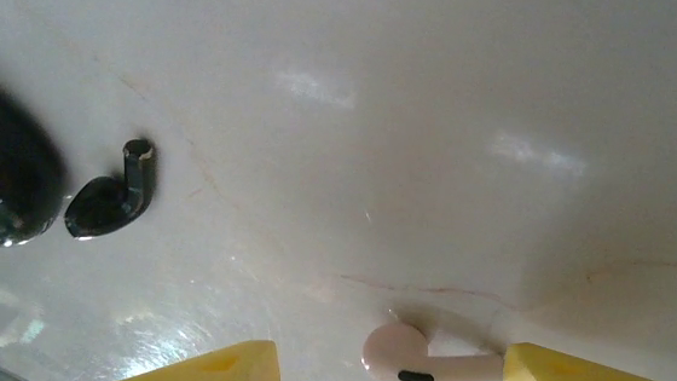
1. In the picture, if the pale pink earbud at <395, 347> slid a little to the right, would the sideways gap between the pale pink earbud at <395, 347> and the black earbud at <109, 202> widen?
yes
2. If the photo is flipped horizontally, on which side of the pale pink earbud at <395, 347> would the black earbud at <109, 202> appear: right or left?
right
